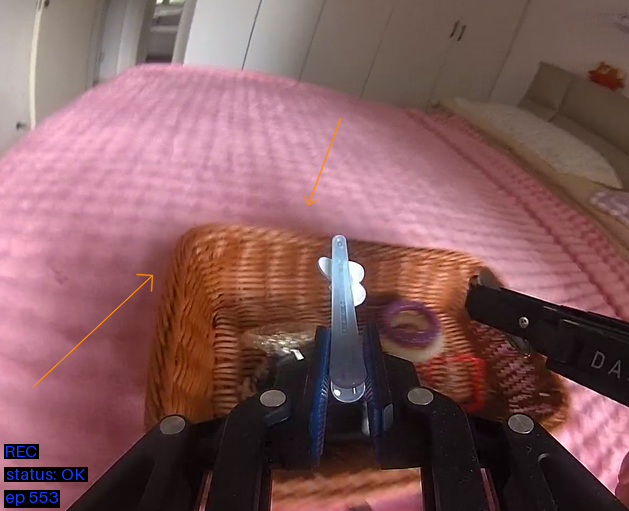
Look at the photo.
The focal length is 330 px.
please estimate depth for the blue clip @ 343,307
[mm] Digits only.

130

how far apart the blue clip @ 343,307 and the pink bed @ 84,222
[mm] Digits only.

296

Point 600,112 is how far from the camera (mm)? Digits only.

990

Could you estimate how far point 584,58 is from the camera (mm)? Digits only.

1136

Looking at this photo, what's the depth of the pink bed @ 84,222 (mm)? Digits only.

275

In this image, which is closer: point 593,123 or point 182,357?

point 182,357

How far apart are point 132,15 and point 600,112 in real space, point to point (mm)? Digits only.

4031

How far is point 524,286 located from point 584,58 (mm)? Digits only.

1881

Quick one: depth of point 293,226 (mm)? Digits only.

366

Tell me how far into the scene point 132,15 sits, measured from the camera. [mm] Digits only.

2324

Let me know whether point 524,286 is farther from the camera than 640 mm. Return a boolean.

false

